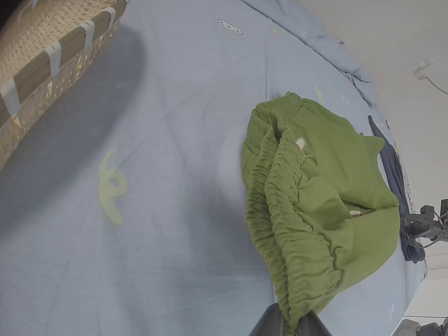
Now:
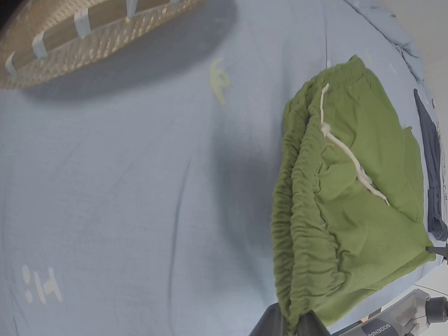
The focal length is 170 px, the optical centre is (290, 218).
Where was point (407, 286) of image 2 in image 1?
[394, 325]
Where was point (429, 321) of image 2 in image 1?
out of view
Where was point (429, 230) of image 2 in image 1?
[407, 259]
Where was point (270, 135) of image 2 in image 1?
[191, 246]
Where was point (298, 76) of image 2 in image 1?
[227, 143]
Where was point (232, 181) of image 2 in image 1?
[153, 324]
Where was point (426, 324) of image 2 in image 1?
out of view
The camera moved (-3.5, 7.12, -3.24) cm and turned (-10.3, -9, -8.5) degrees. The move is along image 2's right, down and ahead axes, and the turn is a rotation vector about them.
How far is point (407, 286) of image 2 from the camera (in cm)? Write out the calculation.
Same point in image 1: (394, 325)
Lens distortion: too large to triangulate
Depth ≈ 39.3 cm
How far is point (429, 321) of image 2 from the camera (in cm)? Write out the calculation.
Same point in image 1: out of view, so can't triangulate
Depth ≈ 38.2 cm
